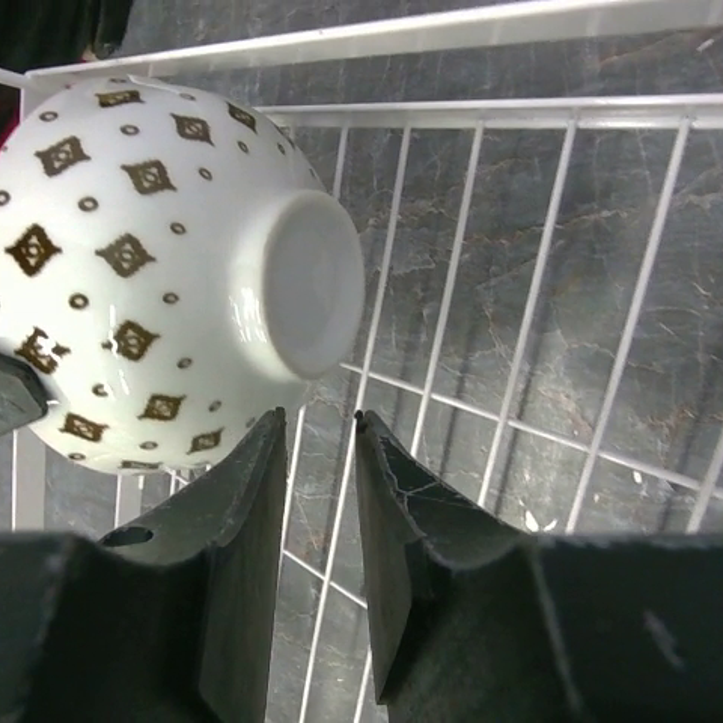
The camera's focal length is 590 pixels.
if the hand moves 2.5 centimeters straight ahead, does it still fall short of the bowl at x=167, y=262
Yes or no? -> no
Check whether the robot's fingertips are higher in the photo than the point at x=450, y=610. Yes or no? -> yes
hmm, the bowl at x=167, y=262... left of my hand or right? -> left
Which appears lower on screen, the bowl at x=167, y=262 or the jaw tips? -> the jaw tips
